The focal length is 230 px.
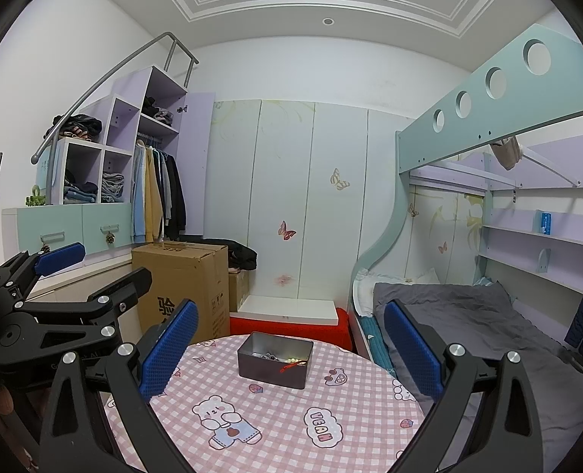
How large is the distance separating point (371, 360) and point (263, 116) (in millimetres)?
1669

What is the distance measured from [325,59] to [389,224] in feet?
4.543

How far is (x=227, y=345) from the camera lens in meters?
0.532

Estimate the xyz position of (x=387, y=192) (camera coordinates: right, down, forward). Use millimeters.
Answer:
(672, -310, 1532)

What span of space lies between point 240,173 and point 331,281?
1.002m

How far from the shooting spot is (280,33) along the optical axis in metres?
1.439

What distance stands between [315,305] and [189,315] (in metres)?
1.531

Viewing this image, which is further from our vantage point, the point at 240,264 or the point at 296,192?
the point at 296,192

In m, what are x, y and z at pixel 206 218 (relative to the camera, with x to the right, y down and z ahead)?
(-0.629, -0.133, 1.646)

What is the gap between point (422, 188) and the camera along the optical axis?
1.499 metres

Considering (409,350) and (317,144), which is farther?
(317,144)

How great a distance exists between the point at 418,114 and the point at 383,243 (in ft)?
3.481

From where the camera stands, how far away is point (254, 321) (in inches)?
53.29

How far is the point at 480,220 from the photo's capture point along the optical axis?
1471 millimetres

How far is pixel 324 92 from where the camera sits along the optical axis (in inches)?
58.65

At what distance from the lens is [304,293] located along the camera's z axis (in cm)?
166.8

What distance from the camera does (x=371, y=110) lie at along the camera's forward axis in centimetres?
147.1

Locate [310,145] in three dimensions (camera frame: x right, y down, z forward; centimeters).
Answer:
(13.6, -63.5, 153.8)

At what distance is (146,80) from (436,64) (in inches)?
90.52

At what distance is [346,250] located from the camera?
5.273ft
